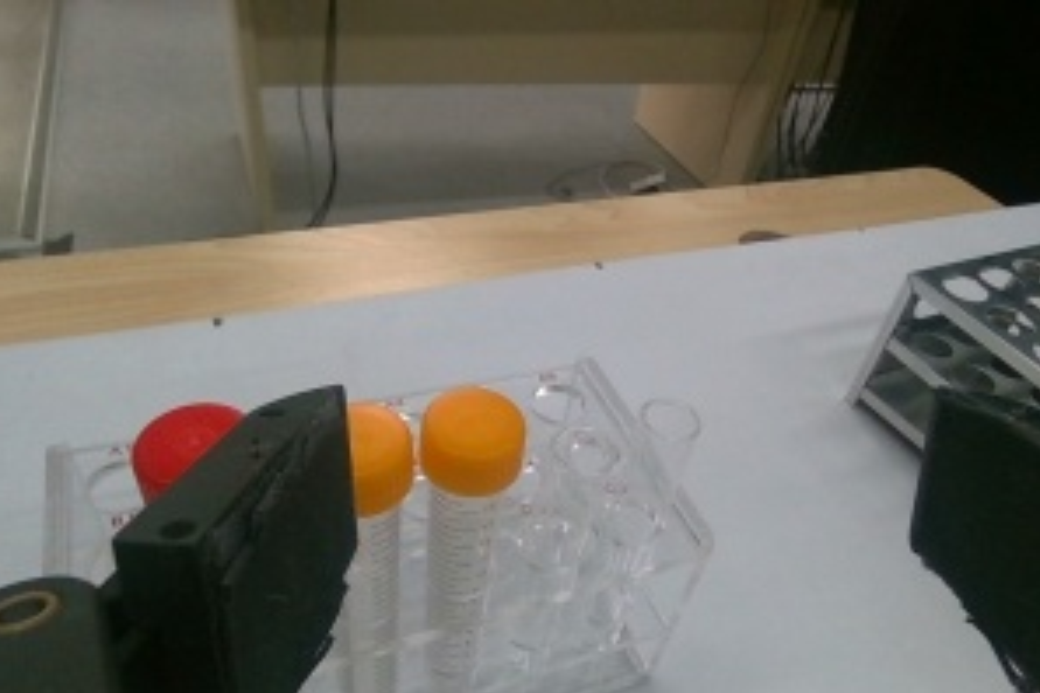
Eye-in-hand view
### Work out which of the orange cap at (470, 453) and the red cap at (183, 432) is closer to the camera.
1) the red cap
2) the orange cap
1) the red cap

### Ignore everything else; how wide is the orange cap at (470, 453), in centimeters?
2.0 cm

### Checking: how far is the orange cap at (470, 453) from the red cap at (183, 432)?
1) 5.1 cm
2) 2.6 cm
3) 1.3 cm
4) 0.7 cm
1) 5.1 cm

